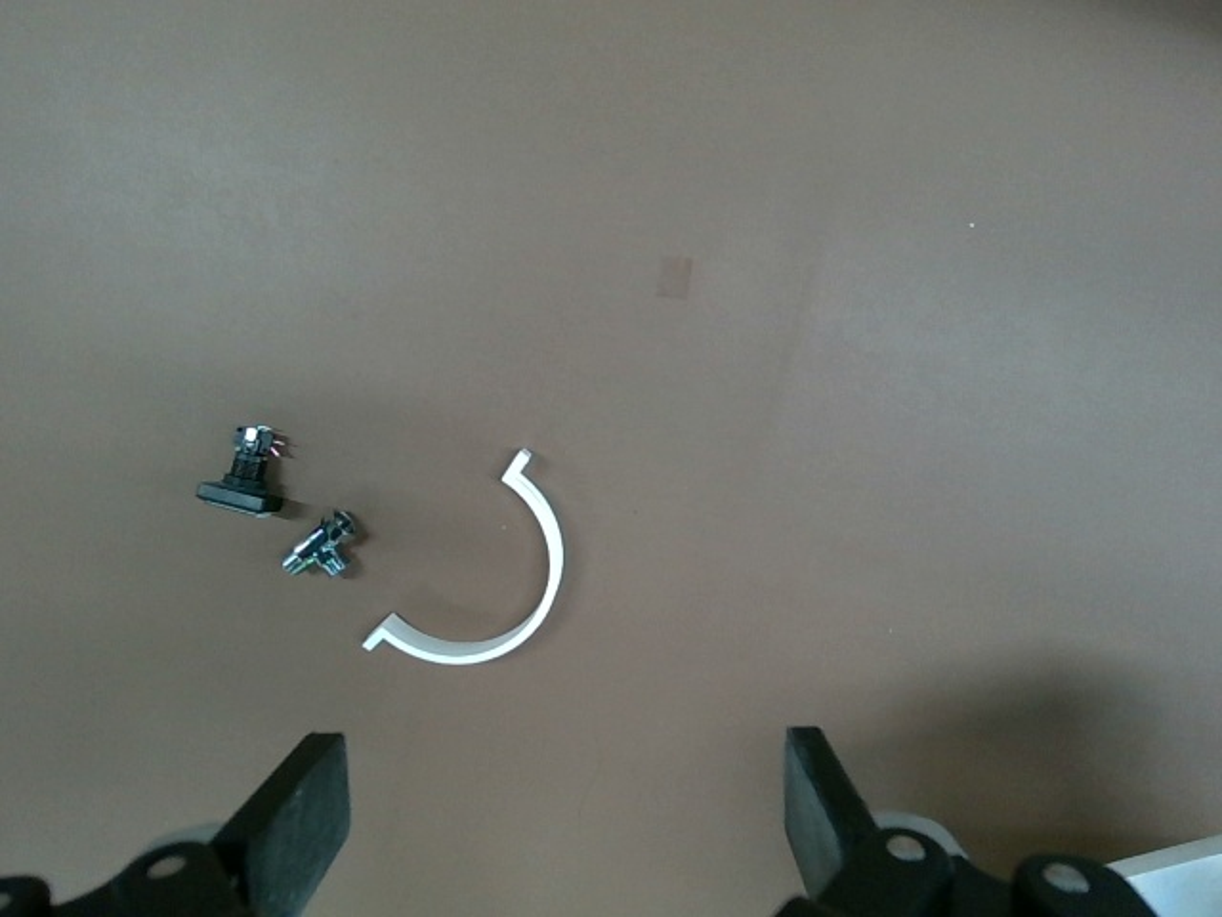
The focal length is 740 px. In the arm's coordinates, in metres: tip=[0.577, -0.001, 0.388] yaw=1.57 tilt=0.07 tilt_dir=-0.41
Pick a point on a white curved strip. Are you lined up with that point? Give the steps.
White curved strip: pixel (396, 631)
Going straight down, the gripper lands at: (618, 468)
Gap right in the picture ≈ -0.173 m
Gap up in the picture ≈ -0.121 m
Picture right, in the arm's axes = (cos(yaw), sin(yaw)) = (cos(1.57), sin(1.57)) = (0.001, 1.000)
Picture up, in the arm's axes = (-sin(yaw), cos(yaw)) = (-1.000, 0.001)
Move = gap right * picture right + gap up * picture up = -0.173 * (0.001, 1.000) + (-0.121) * (-1.000, 0.001) = (0.121, -0.173) m
Target = tip + move = (0.577, -0.001) + (0.121, -0.173) = (0.698, -0.174) m
Distance to move = sqrt(0.121^2 + (-0.173)^2) = 0.211 m
Lined up (within 0.02 m)? 0.211 >= 0.02, so no
